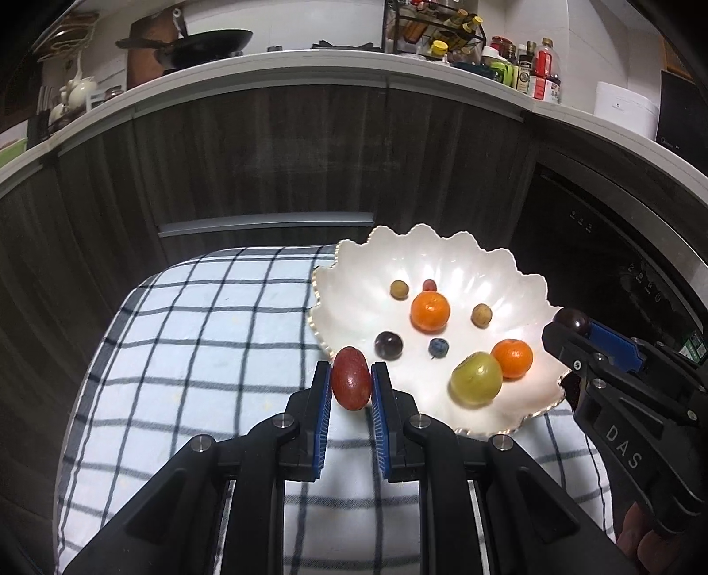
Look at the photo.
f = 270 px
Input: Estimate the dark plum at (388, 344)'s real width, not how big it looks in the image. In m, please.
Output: 0.029 m
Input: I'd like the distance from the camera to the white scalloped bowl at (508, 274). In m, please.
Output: About 0.316 m from the camera.
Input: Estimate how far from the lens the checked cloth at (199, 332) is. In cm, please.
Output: About 28.3 cm.
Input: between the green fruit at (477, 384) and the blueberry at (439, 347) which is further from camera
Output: The blueberry is more distant.
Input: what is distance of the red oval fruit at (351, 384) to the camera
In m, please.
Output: The camera is 0.109 m from the red oval fruit at (351, 384).
